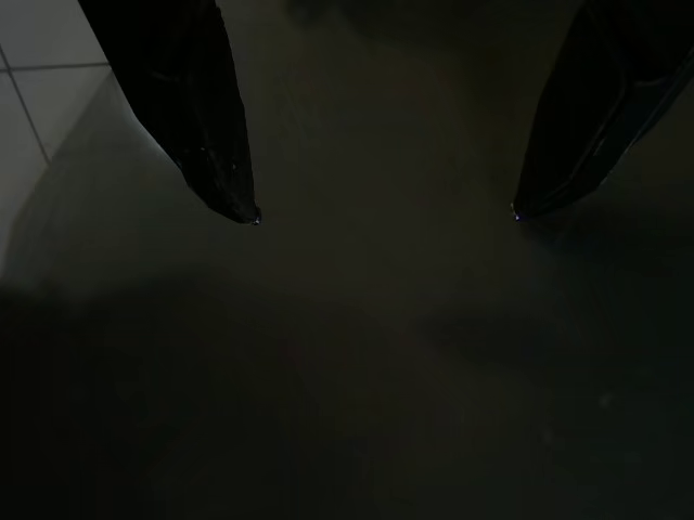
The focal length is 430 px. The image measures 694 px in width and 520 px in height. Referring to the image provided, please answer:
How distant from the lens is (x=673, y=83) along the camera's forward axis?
6.6cm

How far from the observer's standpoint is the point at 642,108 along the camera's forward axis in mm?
69

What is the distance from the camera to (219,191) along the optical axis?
92mm

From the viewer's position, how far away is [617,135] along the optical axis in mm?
74

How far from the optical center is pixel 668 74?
0.211ft
